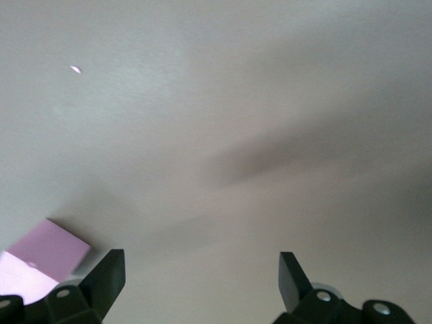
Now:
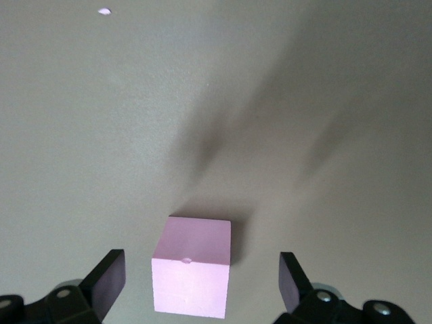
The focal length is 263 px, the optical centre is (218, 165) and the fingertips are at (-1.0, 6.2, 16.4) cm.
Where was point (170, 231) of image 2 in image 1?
[38, 233]
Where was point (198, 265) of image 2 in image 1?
[38, 273]
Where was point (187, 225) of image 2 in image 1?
[54, 233]
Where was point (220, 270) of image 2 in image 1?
[50, 283]
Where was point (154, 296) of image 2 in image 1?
out of view
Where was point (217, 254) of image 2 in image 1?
[57, 270]
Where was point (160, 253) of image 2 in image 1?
[15, 250]
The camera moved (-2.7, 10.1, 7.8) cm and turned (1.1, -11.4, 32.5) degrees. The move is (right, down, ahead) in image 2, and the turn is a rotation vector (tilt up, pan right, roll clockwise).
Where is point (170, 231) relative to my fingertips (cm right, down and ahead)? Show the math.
Same point in image 1: (38, 233)
Lens distortion: small
Without the rotation = (38, 233) rotated by (-1.1, 11.4, -32.5) degrees = (161, 298)
Disparity in y = 298 - 231 = 67 px
Pixels from centre = 298 - 165 = 133 px
Depth = (focal length · move down - pixels from centre · move ahead) / disparity = (263 · 10.1 - 133 · 7.8) / 67 = (2656.3 - 1037.4) / 67 = 1618.9 / 67 = 24.2 cm
Right of the camera = (x - centre x) · depth / focal length = (170 - 218) · 24.2 / 263 = -4.4 cm
Down from the camera = (y - centre y) · depth / focal length = (231 - 165) · 24.2 / 263 = 6.1 cm
From the fingertips = (right, down, depth) - fingertips = (-4.4, 6.1, 24.2) - (-1.0, 6.2, 16.4) = (-3.4, -0.1, 7.8) cm
Between the fingers? no
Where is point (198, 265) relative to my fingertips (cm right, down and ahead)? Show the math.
Same point in image 1: (38, 273)
Lens distortion: small
Without the rotation = (38, 273) rotated by (-1.1, 11.4, -32.5) degrees = (180, 330)
Disparity in y = 330 - 265 = 65 px
Pixels from centre = 330 - 165 = 165 px
Depth = (focal length · move down - pixels from centre · move ahead) / disparity = (263 · 10.1 - 165 · 7.8) / 65 = (2656.3 - 1287) / 65 = 1369.3 / 65 = 21.1 cm
Right of the camera = (x - centre x) · depth / focal length = (198 - 218) · 21.1 / 263 = -1.6 cm
Down from the camera = (y - centre y) · depth / focal length = (265 - 165) · 21.1 / 263 = 8.0 cm
From the fingertips = (right, down, depth) - fingertips = (-1.6, 8.0, 21.1) - (-1.0, 6.2, 16.4) = (-0.6, 1.8, 4.7) cm
Between the fingers? no
